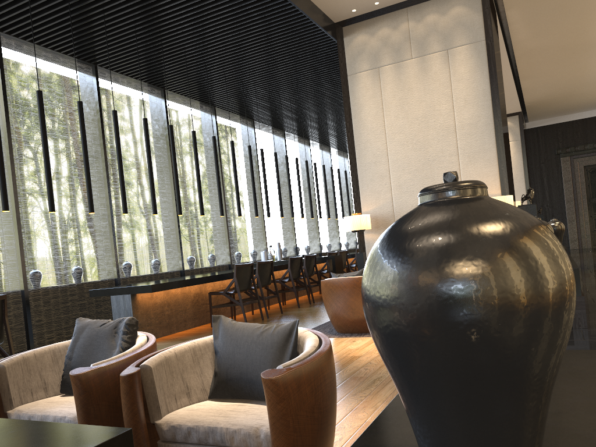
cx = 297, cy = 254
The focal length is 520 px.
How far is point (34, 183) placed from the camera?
21.1m

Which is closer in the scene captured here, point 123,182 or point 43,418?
point 43,418

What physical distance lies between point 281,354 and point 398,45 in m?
6.35

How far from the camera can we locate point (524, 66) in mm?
11242

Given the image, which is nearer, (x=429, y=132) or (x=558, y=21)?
(x=429, y=132)

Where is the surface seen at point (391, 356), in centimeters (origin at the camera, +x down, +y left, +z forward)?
(15, -14, 74)

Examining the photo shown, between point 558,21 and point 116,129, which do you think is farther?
point 558,21

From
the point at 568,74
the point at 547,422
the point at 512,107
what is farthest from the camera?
the point at 512,107

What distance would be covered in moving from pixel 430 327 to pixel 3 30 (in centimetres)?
728

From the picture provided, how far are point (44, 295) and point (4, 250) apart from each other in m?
0.76

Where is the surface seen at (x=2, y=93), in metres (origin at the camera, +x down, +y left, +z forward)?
(-1.94, 3.57, 6.22)

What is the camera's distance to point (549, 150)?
56.0 feet

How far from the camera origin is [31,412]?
87.3 inches

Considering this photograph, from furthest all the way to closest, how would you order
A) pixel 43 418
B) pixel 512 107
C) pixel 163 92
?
1. pixel 512 107
2. pixel 163 92
3. pixel 43 418

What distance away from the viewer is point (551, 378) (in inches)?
27.9

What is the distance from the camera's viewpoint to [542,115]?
1647 cm

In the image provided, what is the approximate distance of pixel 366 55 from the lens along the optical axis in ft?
24.3

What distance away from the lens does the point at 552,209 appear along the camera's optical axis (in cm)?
1711

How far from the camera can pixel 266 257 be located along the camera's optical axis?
9848 millimetres

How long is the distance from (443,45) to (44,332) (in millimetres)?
6410

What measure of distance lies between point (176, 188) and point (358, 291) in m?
3.33

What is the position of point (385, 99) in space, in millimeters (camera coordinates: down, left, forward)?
(-2189, -1235, 7314)

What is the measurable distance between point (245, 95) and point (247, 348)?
8.40m
